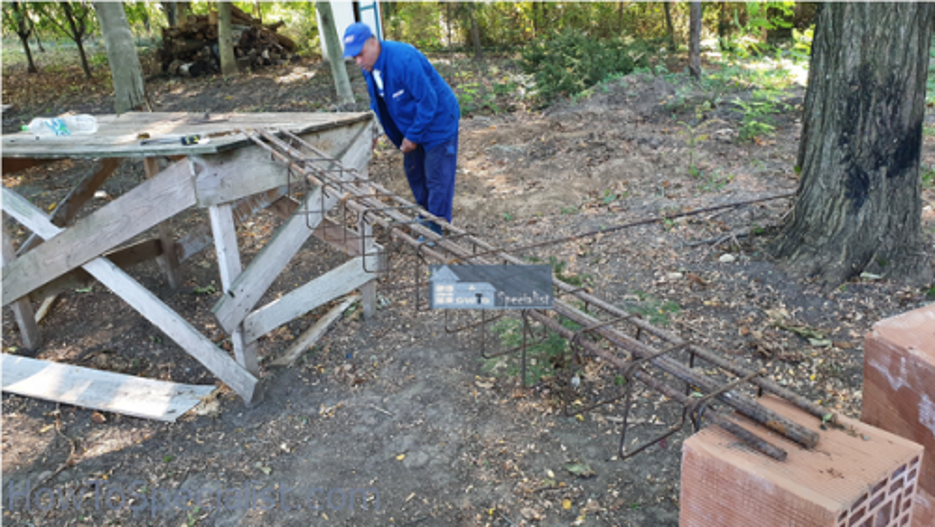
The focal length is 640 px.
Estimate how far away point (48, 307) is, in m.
5.652
